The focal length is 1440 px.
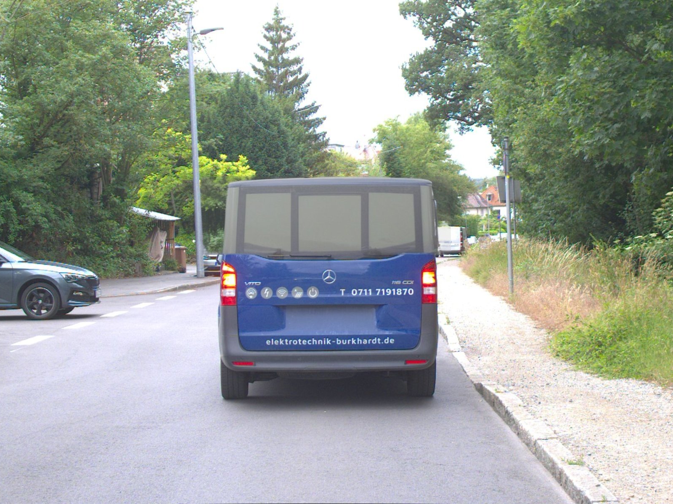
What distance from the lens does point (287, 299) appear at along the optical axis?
38.2 ft

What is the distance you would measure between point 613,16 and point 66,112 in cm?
1972

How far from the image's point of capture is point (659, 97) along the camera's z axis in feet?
68.1

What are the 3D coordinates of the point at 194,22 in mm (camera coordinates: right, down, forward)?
(-4328, -6977, 43924)

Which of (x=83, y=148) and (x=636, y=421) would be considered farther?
(x=83, y=148)

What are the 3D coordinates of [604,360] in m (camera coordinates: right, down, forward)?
(2.76, 1.11, 14.86)

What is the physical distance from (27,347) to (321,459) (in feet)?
32.9

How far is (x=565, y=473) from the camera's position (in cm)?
832

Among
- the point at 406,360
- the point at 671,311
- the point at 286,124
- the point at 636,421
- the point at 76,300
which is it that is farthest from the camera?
the point at 286,124

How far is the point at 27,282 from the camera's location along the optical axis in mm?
24104

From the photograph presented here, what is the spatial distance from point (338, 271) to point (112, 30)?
27.4 m

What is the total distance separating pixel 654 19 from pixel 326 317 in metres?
10.7

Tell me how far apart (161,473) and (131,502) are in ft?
3.07

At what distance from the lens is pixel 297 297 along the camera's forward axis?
11.6m

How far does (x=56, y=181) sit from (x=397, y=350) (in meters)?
29.4

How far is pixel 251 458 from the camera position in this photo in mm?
9488

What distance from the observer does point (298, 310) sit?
11.7 meters

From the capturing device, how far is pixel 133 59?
38.9 m

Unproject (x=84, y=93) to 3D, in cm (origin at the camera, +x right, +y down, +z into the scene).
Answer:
(-633, -396, 3612)

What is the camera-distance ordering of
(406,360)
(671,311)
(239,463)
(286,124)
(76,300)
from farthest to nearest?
(286,124)
(76,300)
(671,311)
(406,360)
(239,463)

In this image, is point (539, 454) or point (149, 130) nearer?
point (539, 454)

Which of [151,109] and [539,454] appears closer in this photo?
[539,454]

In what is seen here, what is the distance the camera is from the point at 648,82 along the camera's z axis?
68.5 ft
